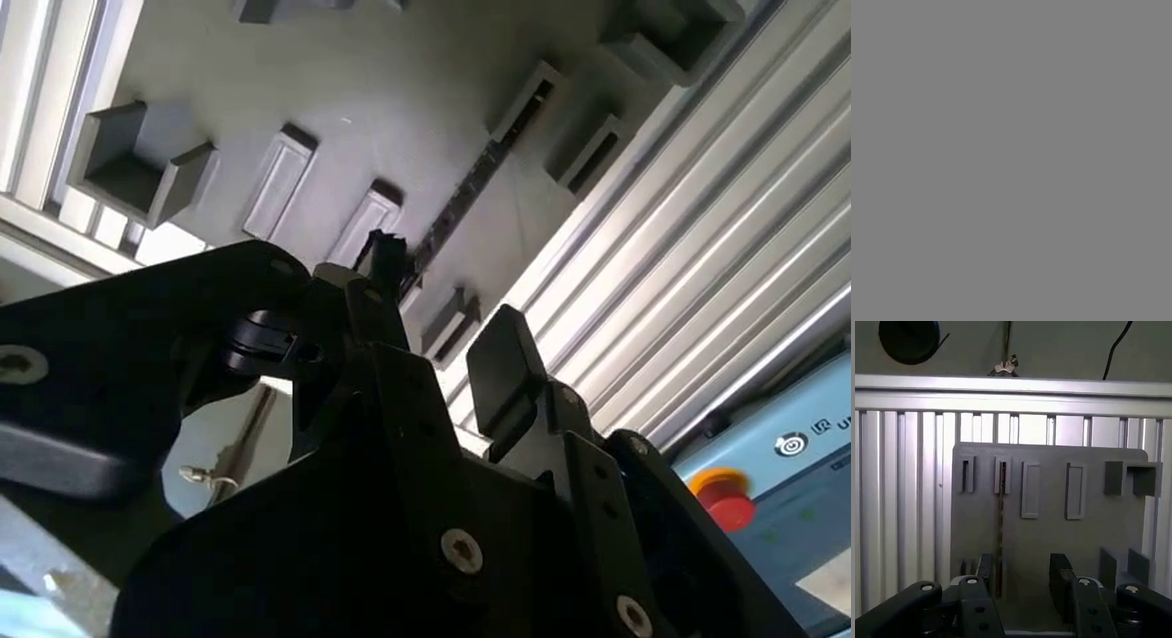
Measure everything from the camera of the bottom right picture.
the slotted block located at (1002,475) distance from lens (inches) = 10
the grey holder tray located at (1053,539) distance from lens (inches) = 11
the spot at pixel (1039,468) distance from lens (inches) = 10
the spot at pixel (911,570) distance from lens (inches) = 11
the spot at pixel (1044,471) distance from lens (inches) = 11
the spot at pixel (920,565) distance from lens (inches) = 11
